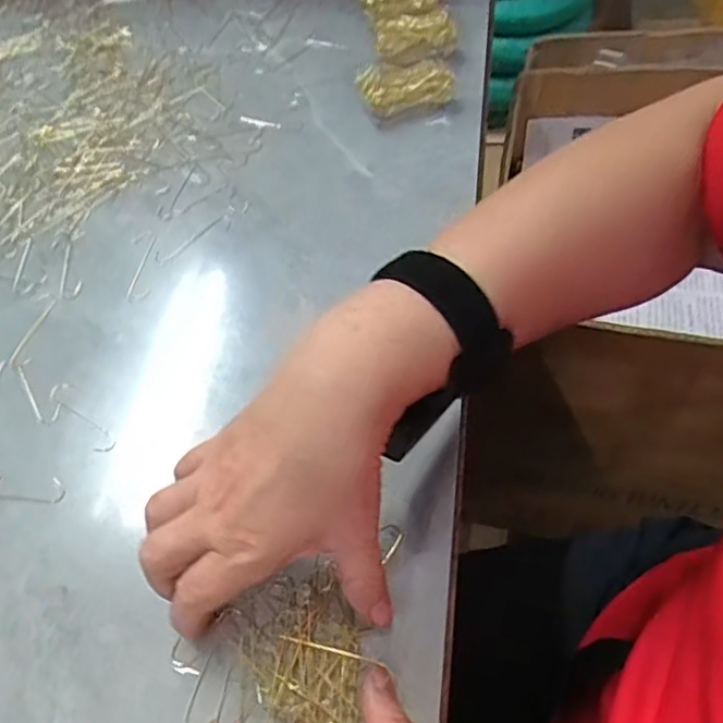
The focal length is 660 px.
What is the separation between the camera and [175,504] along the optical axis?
0.301m

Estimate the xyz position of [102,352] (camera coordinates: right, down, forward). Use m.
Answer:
(-0.174, -0.006, 0.439)

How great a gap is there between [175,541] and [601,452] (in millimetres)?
521

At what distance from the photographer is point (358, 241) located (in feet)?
1.581

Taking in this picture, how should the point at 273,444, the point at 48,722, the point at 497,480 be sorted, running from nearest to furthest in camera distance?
the point at 273,444
the point at 48,722
the point at 497,480

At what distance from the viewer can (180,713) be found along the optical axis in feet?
0.985

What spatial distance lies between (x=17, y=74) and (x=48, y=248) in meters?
0.258

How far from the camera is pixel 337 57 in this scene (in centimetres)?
63.3

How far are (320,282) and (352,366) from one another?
21.3cm

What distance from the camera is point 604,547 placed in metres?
0.543

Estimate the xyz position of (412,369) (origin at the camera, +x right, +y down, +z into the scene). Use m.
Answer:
(0.020, 0.004, 0.265)

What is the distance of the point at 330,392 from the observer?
0.260 meters

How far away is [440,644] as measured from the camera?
324 mm

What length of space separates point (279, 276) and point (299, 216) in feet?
0.196

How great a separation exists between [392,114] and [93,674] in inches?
18.37

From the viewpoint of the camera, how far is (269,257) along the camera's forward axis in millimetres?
487

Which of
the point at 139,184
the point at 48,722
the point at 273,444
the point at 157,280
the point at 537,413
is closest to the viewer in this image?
the point at 273,444

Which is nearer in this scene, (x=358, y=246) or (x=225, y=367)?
(x=225, y=367)

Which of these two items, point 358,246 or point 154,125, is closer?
point 358,246

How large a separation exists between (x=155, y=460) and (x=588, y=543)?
0.360 meters

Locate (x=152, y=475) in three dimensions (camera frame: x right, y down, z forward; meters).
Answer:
(-0.122, 0.067, 0.380)

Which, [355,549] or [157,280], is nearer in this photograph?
[355,549]

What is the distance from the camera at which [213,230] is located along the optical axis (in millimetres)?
505
